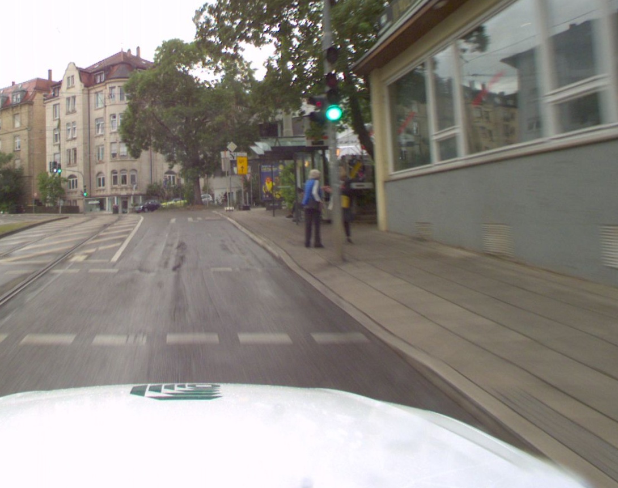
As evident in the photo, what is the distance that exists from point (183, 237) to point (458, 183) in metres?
7.43

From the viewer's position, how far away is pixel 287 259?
34.5ft

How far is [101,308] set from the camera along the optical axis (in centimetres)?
683

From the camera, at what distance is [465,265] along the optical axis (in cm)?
934

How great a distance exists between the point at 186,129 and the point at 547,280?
4040 centimetres

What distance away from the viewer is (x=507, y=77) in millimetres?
9883

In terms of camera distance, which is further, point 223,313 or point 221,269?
point 221,269

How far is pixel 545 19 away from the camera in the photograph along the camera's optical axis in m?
8.25

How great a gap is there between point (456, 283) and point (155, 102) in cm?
5029

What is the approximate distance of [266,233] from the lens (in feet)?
47.9

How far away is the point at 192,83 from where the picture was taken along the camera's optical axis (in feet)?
146

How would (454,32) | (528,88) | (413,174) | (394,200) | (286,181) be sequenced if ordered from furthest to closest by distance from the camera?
(286,181)
(394,200)
(413,174)
(454,32)
(528,88)

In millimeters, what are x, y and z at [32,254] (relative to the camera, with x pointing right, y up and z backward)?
(-6345, -314, -11619)

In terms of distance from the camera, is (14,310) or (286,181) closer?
(14,310)

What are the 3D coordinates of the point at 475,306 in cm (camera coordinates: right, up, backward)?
(173, -65, -700)

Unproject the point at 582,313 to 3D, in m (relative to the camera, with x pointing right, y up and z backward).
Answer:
(2.60, -0.64, -6.57)

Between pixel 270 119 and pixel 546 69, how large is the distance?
42.1 meters

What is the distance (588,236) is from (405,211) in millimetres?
5577

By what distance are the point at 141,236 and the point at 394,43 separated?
8.49 metres

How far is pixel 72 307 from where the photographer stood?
674 centimetres

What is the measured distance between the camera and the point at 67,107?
232 ft

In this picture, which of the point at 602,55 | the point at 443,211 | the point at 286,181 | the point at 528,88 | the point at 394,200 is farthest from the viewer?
the point at 286,181

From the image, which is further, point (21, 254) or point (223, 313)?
point (21, 254)
